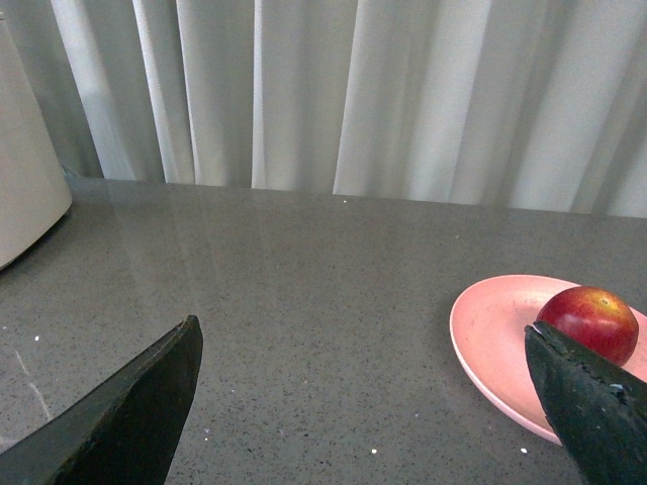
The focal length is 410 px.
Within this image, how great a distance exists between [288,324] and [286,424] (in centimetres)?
12.4

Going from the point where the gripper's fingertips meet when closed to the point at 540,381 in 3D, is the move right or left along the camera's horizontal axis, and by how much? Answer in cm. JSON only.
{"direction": "right", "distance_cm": 4.2}

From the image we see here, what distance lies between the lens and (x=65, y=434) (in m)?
0.06

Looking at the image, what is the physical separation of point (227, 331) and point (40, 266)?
30.6 centimetres

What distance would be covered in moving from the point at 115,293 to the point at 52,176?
0.24 m

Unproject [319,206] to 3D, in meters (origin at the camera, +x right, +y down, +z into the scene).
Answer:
(-0.005, -0.073, 0.706)

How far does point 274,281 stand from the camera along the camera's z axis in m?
0.52

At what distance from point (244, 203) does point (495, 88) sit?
44.5 centimetres

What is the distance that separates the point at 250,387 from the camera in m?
0.37

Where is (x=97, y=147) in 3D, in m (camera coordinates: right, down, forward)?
(-0.424, -0.191, 0.754)

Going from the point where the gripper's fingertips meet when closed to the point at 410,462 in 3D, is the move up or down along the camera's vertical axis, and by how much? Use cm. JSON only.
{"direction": "down", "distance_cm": 14.6}

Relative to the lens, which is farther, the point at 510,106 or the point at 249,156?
the point at 249,156

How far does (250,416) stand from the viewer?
0.35 meters

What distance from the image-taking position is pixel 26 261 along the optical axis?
0.55 meters

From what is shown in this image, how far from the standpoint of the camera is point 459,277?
0.52 metres

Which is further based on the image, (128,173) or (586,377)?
(128,173)

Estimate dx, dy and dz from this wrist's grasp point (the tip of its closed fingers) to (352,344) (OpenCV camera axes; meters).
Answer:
(0.022, 0.079, 0.321)

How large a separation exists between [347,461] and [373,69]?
1.725 feet

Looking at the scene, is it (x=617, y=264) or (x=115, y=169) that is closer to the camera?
(x=617, y=264)

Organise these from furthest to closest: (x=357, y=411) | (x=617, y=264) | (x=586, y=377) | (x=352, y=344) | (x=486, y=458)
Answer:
(x=617, y=264)
(x=352, y=344)
(x=357, y=411)
(x=486, y=458)
(x=586, y=377)

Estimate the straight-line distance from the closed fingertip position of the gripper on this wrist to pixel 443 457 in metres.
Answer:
0.27

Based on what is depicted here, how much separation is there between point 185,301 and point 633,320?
46.1 centimetres

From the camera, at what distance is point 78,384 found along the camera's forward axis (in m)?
0.38

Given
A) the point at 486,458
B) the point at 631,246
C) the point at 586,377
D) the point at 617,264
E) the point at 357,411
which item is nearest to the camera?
the point at 586,377

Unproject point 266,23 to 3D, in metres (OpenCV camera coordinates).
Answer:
(-0.081, -0.323, 0.575)

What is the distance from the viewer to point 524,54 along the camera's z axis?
0.58 metres

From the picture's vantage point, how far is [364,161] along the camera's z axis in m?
0.69
